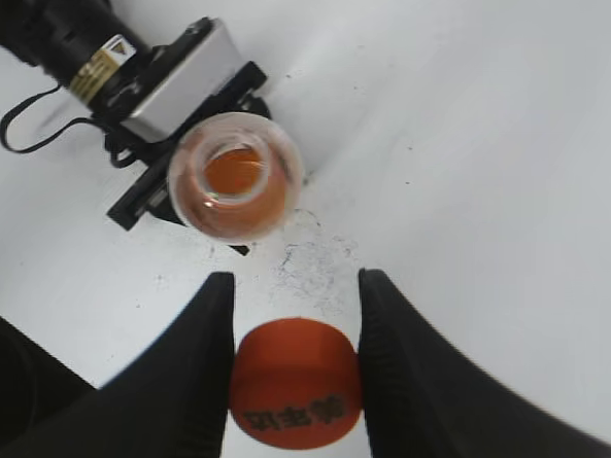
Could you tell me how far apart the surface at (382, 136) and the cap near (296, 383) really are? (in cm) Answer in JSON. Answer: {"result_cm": 32.8}
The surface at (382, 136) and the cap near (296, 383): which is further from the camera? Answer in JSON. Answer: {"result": "surface at (382, 136)"}
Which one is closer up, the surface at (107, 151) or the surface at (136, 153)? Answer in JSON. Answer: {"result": "surface at (136, 153)"}
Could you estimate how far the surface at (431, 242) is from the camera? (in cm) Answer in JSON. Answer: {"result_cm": 41.5}
